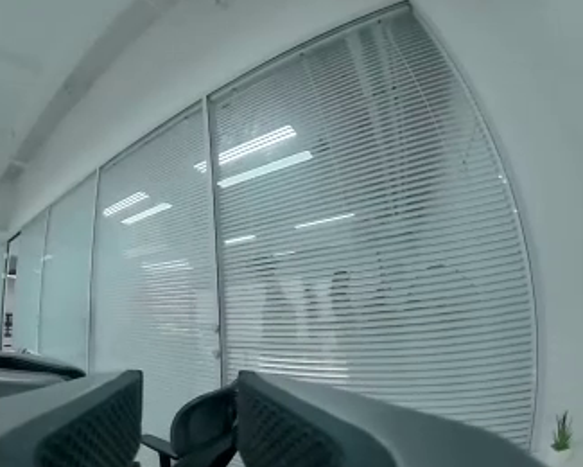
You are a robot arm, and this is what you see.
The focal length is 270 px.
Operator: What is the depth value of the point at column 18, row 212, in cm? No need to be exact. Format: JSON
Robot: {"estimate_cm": 259}
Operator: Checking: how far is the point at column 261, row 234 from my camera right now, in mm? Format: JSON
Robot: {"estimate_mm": 1112}
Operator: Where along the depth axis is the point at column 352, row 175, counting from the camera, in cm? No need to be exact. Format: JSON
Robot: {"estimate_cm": 103}
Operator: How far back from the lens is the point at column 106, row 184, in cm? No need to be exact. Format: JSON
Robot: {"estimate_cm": 164}
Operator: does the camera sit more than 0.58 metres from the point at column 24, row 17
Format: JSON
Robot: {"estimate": true}
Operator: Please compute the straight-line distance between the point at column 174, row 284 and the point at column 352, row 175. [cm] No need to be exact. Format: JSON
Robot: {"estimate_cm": 92}
